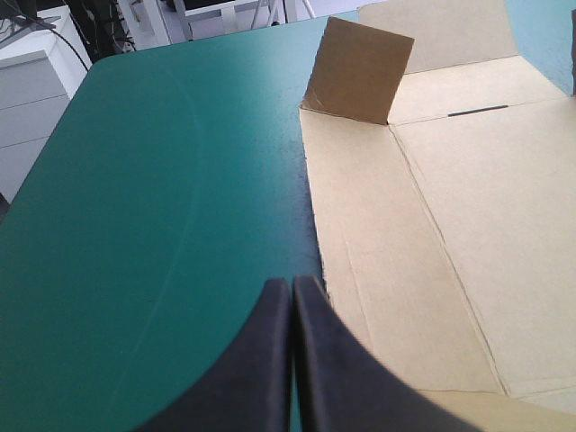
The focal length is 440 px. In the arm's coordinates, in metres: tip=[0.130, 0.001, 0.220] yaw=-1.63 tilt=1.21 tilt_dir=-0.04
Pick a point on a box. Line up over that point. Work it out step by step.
Box: pixel (450, 226)
Spot straight below the gripper: below the picture
Gap right in the picture ~ 0.120 m
Gap up in the picture ~ 0.174 m
Picture right, in the arm's axes = (cos(yaw), sin(yaw)) = (cos(-1.63), sin(-1.63)) = (-0.059, -0.998)
Picture up, in the arm's axes = (-sin(yaw), cos(yaw)) = (0.998, -0.059)
Move = gap right * picture right + gap up * picture up = 0.120 * (-0.059, -0.998) + 0.174 * (0.998, -0.059) = (0.167, -0.130) m
Goal = tip + move = (0.130, 0.001) + (0.167, -0.130) = (0.297, -0.129) m
Distance to move = sqrt(0.167**2 + (-0.130)**2) = 0.212 m
Lined up already (within 0.02 m)? 0.212 >= 0.02, so no
